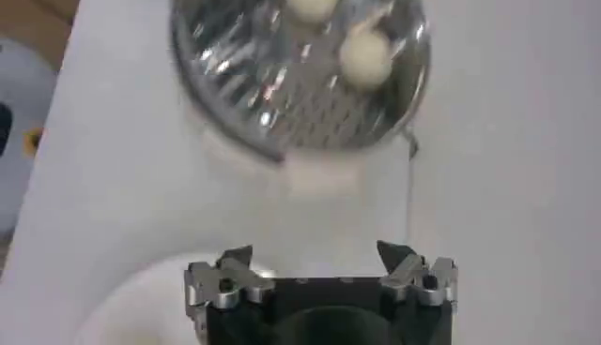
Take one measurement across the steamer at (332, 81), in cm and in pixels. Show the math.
True size ≈ 27.3 cm
Edge pixels: (181, 81), (426, 81)
Size in pixels = 426 − 181 = 245 px
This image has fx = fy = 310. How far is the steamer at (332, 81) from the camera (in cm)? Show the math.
Depth = focal length × true size ÷ size in pixels = 310 × 27.3 ÷ 245 = 34.5 cm
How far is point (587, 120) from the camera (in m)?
0.792
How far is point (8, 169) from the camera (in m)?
0.766
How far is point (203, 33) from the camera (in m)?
0.341
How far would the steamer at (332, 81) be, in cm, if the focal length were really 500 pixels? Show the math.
Depth = focal length × true size ÷ size in pixels = 500 × 27.3 ÷ 245 = 55.7 cm
